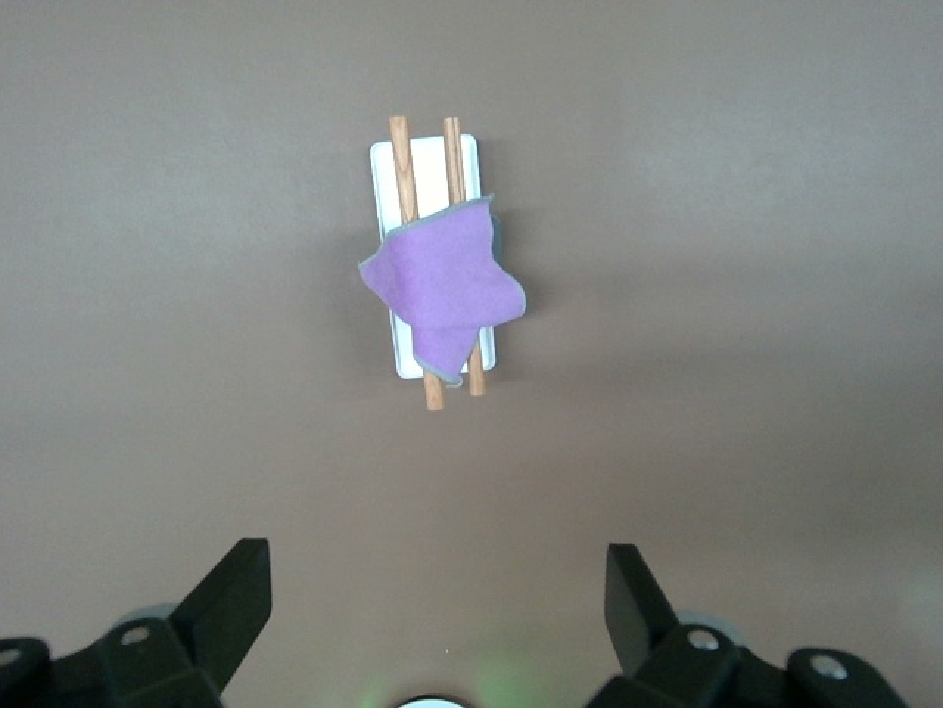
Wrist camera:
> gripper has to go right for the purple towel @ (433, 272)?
no
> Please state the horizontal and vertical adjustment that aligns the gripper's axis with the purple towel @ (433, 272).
Go 25 millimeters to the left and 107 millimeters up.
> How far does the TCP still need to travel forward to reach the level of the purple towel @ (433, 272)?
Roughly 313 millimeters ahead of the tips.
